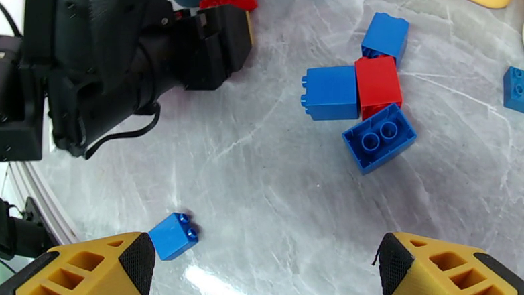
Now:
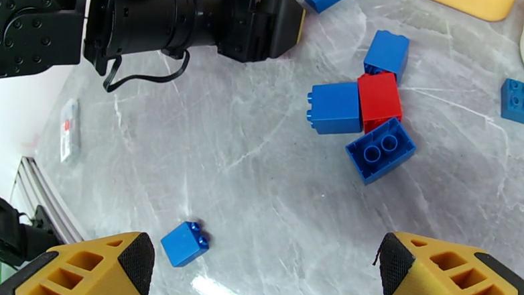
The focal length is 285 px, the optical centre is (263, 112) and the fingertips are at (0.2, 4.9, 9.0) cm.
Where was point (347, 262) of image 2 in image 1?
[343, 257]
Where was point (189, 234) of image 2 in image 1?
[177, 226]
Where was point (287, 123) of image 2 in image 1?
[280, 108]
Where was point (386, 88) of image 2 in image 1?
[385, 72]
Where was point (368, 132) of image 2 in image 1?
[366, 118]
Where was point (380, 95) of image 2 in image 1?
[378, 80]
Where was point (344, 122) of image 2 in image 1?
[341, 108]
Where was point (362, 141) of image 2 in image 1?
[359, 128]
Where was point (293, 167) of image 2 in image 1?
[287, 156]
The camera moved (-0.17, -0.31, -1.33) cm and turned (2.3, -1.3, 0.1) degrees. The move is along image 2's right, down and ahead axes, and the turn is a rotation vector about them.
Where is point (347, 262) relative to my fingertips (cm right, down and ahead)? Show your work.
Match in image 1: (343, 257)
Lens distortion: too large to triangulate
Estimated depth ≈ 19.1 cm
Right of the camera ≈ 6.6 cm
Down from the camera ≈ 11.7 cm
Offset = (right, down, depth) - fingertips = (6.6, 11.7, 19.1) - (0.2, 4.9, 9.0) = (6.4, 6.8, 10.1) cm
Between the fingers? no
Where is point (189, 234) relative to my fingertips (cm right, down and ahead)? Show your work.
Match in image 1: (177, 226)
Lens distortion: small
With the camera's turn undone = (177, 226) rotated by (-2.3, 1.3, -0.1) degrees = (183, 239)
Disparity in x = 183 - 189 = -6 px, too small to triangulate
Estimated depth ≈ 23.3 cm
Right of the camera ≈ -6.7 cm
Down from the camera ≈ 11.0 cm
Offset = (right, down, depth) - fingertips = (-6.7, 11.0, 23.3) - (0.2, 4.9, 9.0) = (-6.9, 6.1, 14.3) cm
Between the fingers? no
